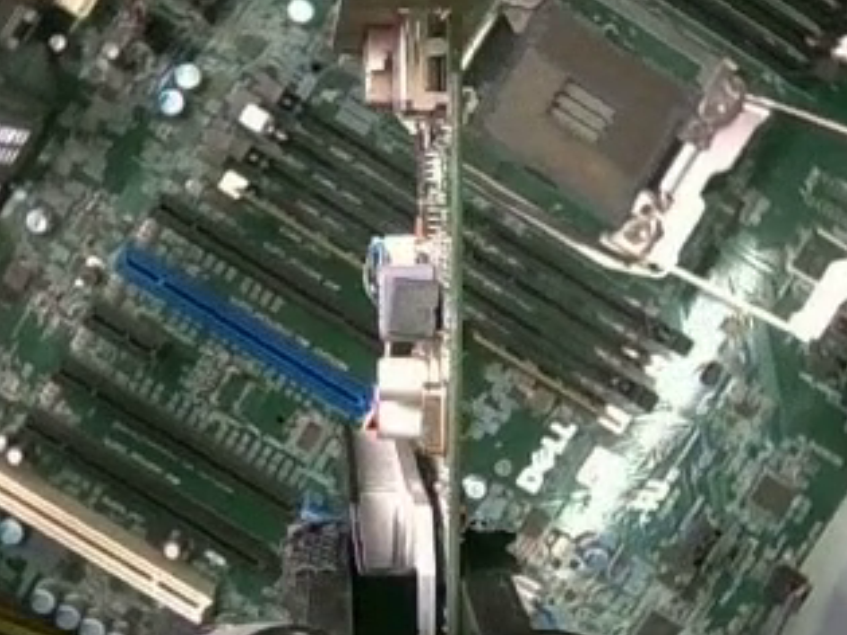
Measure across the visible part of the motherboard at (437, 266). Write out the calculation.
Actual size ≈ 29.9 cm
Endpoints: (39, 34), (840, 502)
Size in the image = √((840 - 39)² + (502 - 34)²) = 928 px
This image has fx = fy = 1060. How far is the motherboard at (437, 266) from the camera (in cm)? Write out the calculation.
Distance from the camera = focal length × actual size / size in the image = 1060 × 29.9 / 928 = 34.2 cm
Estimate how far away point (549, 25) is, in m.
0.336
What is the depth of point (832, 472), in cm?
34.7
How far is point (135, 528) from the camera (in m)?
0.345
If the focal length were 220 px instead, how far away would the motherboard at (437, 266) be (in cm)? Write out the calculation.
Distance from the camera = focal length × actual size / size in the image = 220 × 29.9 / 928 = 7.1 cm
